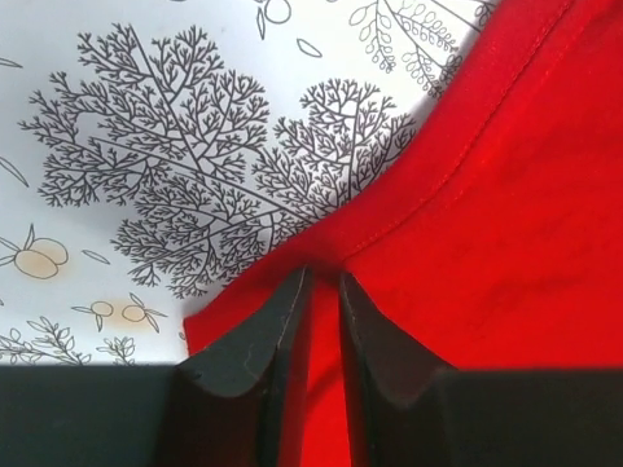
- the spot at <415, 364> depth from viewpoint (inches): 3.1
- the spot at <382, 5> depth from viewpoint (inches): 4.3
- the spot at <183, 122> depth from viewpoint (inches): 4.7
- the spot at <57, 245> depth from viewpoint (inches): 5.3
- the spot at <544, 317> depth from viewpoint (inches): 6.9
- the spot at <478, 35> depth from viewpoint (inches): 4.5
